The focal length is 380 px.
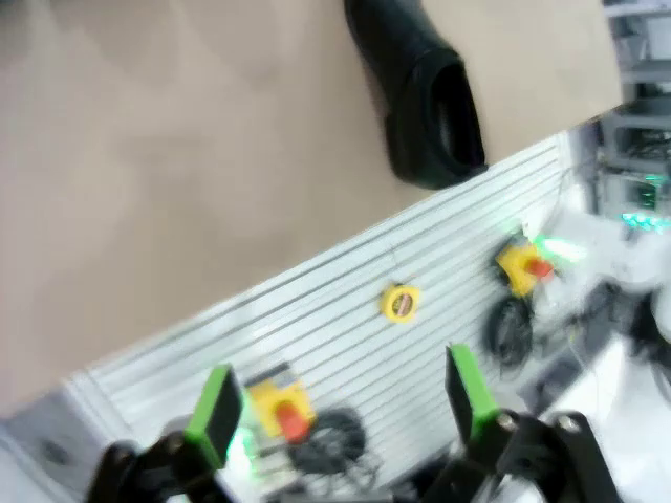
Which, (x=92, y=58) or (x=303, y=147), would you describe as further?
(x=303, y=147)

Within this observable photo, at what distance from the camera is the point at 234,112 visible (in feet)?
1.028

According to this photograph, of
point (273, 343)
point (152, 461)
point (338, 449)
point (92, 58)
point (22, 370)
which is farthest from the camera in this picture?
point (338, 449)

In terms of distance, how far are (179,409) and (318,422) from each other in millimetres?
224

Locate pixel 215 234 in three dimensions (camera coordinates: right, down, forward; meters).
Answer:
(-0.109, -0.021, 0.332)

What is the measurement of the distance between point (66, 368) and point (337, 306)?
1.253ft

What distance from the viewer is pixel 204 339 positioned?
0.493 metres

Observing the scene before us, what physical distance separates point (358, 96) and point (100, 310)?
0.322 m

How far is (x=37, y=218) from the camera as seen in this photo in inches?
10.08

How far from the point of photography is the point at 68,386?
0.421 metres

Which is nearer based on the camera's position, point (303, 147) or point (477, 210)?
point (303, 147)

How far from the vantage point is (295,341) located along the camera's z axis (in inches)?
21.70

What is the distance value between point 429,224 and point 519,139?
0.663ft

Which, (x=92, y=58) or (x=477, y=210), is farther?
(x=477, y=210)

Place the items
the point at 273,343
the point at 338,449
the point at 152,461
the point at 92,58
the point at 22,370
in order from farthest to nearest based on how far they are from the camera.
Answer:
the point at 338,449 > the point at 273,343 > the point at 22,370 > the point at 92,58 > the point at 152,461

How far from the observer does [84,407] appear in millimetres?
434

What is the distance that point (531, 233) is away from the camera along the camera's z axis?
715 millimetres

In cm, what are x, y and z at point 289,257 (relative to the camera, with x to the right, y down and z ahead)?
(-4.5, 0.0, 36.7)

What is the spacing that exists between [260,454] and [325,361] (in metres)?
0.180

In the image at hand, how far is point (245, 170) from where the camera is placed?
33.0 centimetres

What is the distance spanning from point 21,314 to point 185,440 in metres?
0.296

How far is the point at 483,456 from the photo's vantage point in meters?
0.083

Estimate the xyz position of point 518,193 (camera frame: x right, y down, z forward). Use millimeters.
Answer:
(354, -125, 681)
